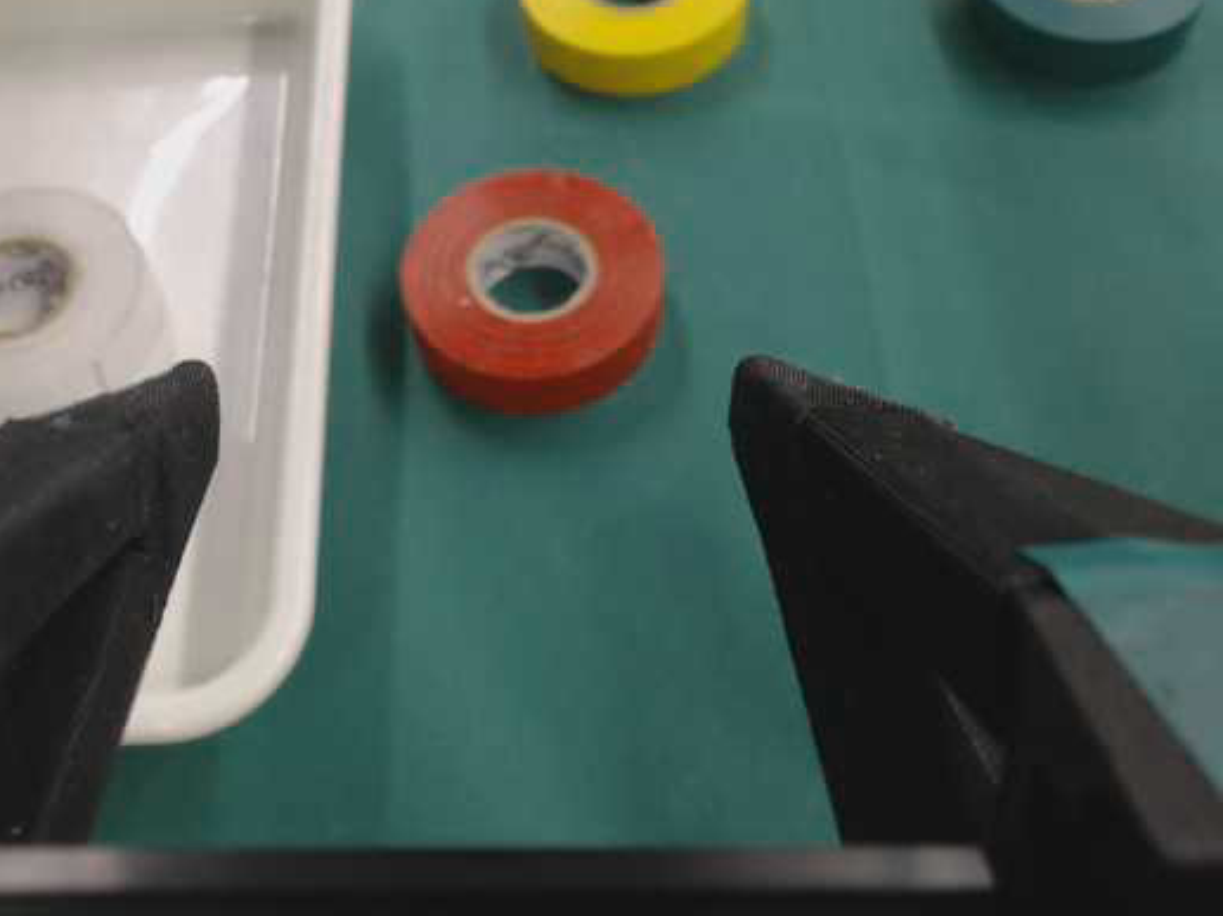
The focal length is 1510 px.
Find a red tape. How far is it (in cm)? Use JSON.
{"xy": [509, 360], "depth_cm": 40.8}
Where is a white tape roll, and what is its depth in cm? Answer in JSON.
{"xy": [27, 311], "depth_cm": 44.5}
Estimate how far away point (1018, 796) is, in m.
0.093
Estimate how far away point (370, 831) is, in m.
0.355
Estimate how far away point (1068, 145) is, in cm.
45.5
